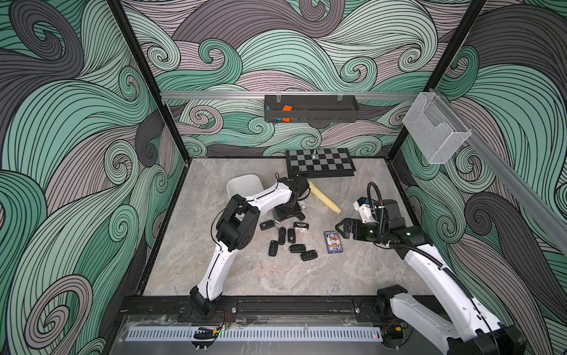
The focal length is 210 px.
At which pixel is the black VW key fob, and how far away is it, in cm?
(270, 224), 95.9 cm
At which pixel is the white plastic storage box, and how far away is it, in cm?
(250, 184), 108.0 cm
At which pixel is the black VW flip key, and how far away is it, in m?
(292, 234), 0.925 m
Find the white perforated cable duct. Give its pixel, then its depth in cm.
(301, 334), 70.7 cm
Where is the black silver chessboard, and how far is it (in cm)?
(307, 163), 116.5 cm
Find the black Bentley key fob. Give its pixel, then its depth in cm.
(298, 225), 95.2 cm
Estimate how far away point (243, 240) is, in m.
0.566
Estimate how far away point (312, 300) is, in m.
0.778
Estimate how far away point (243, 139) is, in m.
1.203
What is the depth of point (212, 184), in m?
1.120
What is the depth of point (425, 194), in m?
0.996
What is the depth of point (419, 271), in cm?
50.3
